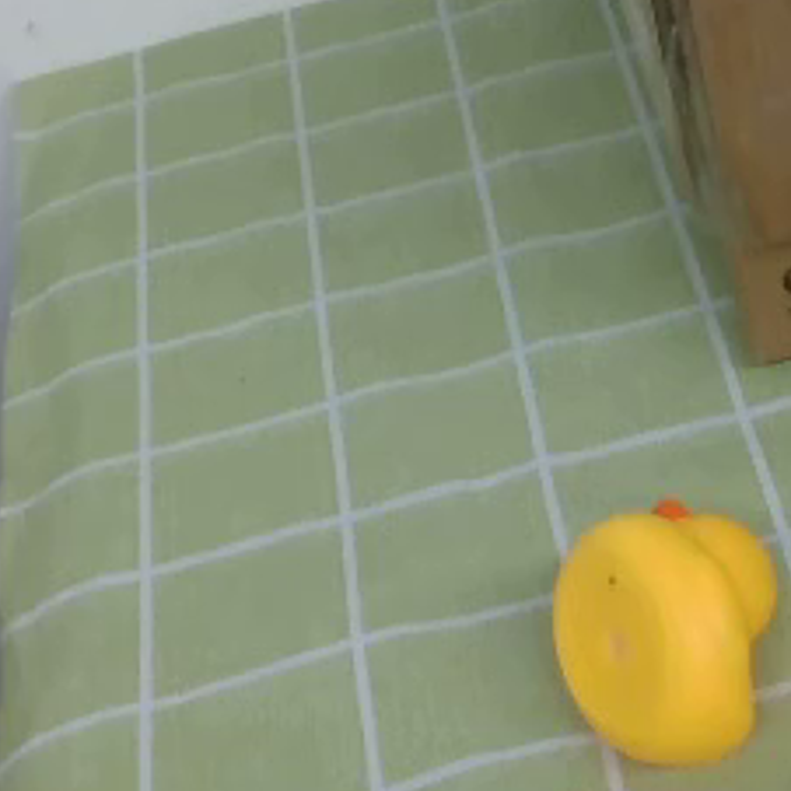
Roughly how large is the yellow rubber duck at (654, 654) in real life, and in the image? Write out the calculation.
Physical size ≈ 5.0 cm
Edges: (635, 756), (682, 508)
Size in the image = √((682 − 635)² + (756 − 508)²) = 252 px
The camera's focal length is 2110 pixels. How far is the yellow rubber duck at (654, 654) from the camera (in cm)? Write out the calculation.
Distance = focal length × physical size ÷ size in the image = 2110 × 5.0 ÷ 252 = 41.9 cm
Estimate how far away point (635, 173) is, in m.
0.575
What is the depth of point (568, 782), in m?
0.425
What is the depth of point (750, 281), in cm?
48.4
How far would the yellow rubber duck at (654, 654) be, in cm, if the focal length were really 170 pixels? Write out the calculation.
Distance = focal length × physical size ÷ size in the image = 170 × 5.0 ÷ 252 = 3.4 cm
